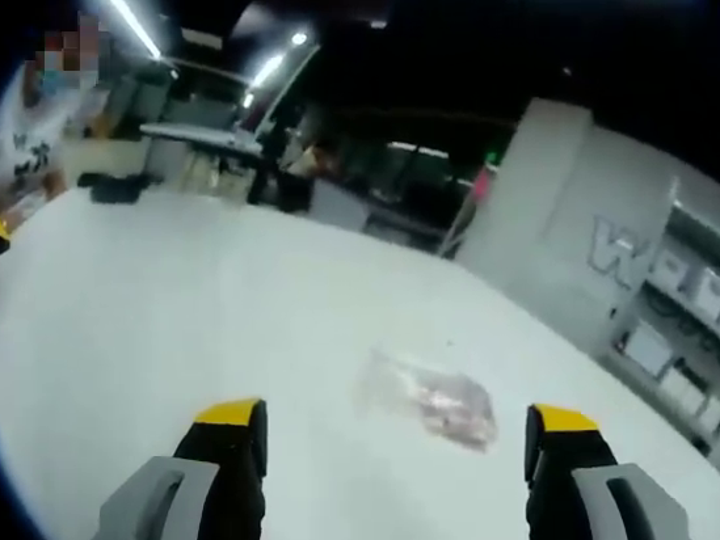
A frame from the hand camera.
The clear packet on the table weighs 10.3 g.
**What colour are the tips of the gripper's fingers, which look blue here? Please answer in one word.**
Yellow

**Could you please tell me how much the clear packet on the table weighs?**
The clear packet weighs 10.3 g.

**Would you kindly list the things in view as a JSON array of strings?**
["gripper fingers", "white table", "clear packet with pinkish contents", "person", "ceiling lights", "shelves", "white wall with lettering", "dark object on the table's far edge"]

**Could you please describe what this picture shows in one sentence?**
A gripper with two yellow-tipped black fingers is held over a white table with a small, clear, crumpled-looking packet on it, in a dim room with ceiling lights, a person at the left and shelves at the right.

**What's farther from the viewpoint: the resealable bag at (429,399) or the point at (517,497)? Answer in JSON.**
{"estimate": "resealable bag at (429,399)"}

**Estimate the true distance between the point at (542,410) and the resealable bag at (429,399). Use metres. Answer in JSON.**
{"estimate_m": 0.15}

